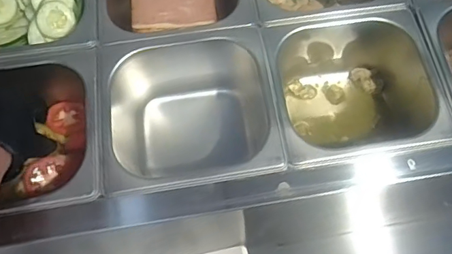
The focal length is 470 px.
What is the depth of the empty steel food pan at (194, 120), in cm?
50.9
